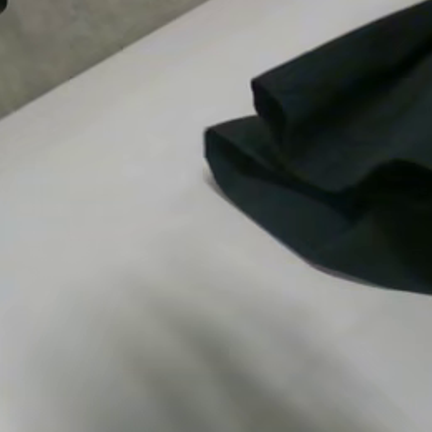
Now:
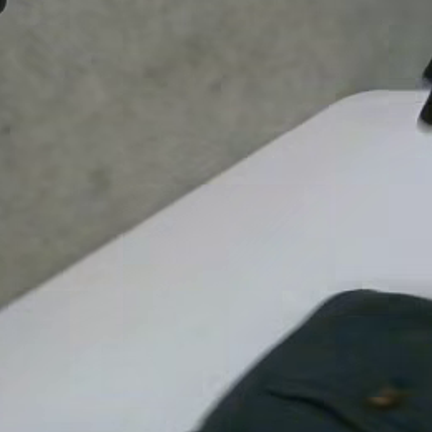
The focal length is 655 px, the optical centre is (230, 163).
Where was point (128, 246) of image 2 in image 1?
[174, 30]
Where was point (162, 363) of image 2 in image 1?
[200, 95]
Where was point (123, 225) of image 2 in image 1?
[170, 14]
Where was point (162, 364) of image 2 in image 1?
[199, 96]
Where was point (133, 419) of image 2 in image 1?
[171, 133]
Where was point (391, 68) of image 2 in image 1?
out of view
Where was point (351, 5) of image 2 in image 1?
out of view
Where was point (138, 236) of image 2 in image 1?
[184, 22]
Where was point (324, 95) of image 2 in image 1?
out of view
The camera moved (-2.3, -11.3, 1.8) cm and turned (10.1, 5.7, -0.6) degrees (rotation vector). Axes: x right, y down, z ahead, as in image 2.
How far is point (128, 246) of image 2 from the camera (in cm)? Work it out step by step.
Match in image 1: (174, 30)
Lens distortion: small
Without the rotation = (174, 30) rotated by (-10.1, -5.7, 0.6) degrees = (110, 145)
Disparity in y = 145 - 246 = -101 px
Pixels from centre = 145 - 163 = -18 px
Depth = (focal length × move down - pixels from centre × move ahead) / disparity = (655 × (-11.3) - (-18) × 1.8) / (-101) = (-7401.5 - (-32.4)) / (-101) = -7369.1 / (-101) = 73.0 cm
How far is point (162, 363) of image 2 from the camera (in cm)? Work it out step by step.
Match in image 1: (200, 95)
Lens distortion: small
Without the rotation = (200, 95) rotated by (-10.1, -5.7, 0.6) degrees = (134, 210)
Disparity in y = 210 - 363 = -153 px
Pixels from centre = 210 - 163 = 47 px
Depth = (focal length × move down - pixels from centre × move ahead) / disparity = (655 × (-11.3) - 47 × 1.8) / (-153) = (-7401.5 - 84.6) / (-153) = -7486.1 / (-153) = 48.9 cm
